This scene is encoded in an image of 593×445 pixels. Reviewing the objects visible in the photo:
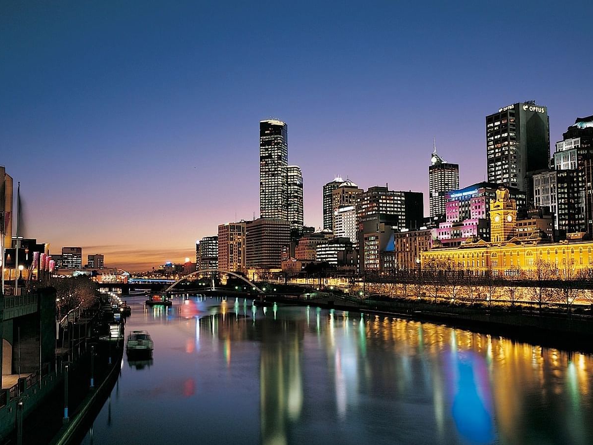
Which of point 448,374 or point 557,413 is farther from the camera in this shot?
point 448,374

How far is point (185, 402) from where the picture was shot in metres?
46.3

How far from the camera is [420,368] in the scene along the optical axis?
2343 inches

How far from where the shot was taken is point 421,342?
7830 centimetres

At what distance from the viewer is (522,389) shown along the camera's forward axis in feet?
161

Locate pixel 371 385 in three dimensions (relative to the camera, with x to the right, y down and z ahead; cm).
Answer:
(617, 1337, 5167)

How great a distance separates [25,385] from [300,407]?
63.2ft

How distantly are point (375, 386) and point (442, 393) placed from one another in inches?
216

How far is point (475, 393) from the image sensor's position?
48655mm

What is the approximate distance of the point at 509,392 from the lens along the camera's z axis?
48.5 m

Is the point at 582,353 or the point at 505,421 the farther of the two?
the point at 582,353

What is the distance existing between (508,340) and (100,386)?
54920 millimetres

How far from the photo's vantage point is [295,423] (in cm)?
4025

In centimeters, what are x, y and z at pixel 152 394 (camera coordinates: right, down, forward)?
(-1103, 1323, 4829)

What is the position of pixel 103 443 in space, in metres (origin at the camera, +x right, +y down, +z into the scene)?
(-10.80, 12.34, 35.04)

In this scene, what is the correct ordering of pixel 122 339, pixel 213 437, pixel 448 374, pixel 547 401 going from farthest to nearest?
pixel 122 339 → pixel 448 374 → pixel 547 401 → pixel 213 437

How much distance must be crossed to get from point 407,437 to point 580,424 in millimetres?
11307

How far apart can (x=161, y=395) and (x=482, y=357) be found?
3455 centimetres

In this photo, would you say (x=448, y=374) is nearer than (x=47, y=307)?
No

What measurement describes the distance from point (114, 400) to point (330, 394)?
1619cm

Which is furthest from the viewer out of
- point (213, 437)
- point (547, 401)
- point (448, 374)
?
point (448, 374)

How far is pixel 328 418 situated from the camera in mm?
41151

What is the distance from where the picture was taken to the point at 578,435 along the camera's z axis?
3659 cm
